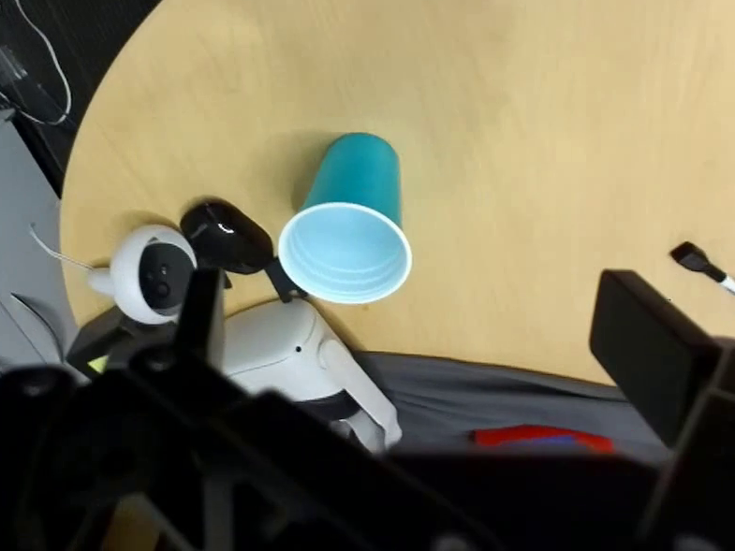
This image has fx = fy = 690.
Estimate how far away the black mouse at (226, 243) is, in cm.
67.5
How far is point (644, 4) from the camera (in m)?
0.458
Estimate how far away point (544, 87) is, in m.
0.508
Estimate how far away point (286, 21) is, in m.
0.514
